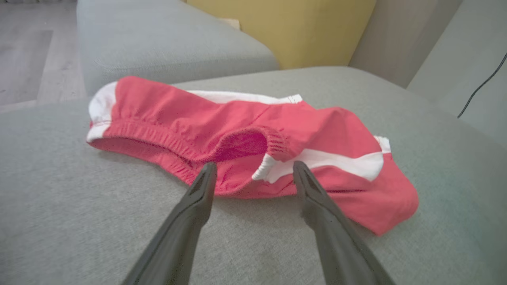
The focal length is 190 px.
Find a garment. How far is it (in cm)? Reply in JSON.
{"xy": [180, 129], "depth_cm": 17.7}
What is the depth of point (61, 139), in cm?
18.9
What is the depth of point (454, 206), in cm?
21.4
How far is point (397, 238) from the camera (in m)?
0.169
